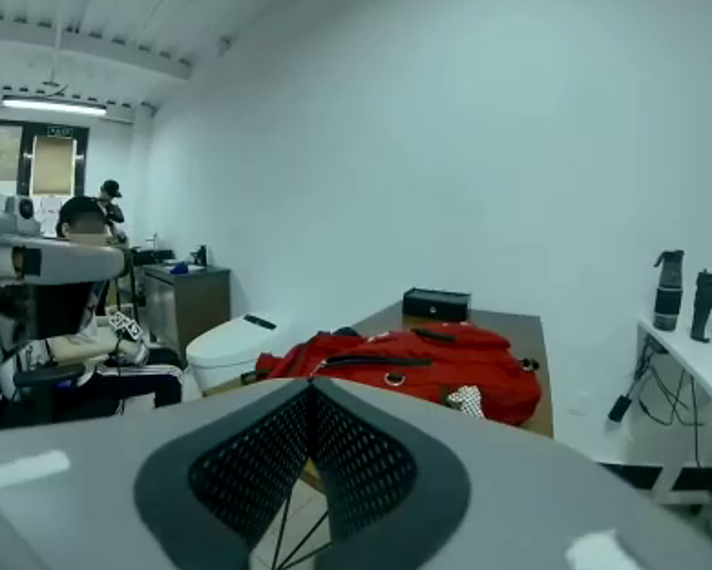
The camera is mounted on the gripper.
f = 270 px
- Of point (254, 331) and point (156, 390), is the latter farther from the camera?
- no
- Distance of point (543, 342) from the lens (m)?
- 0.78 metres
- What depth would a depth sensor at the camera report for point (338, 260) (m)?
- 1.45 metres
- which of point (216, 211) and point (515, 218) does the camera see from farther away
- point (216, 211)
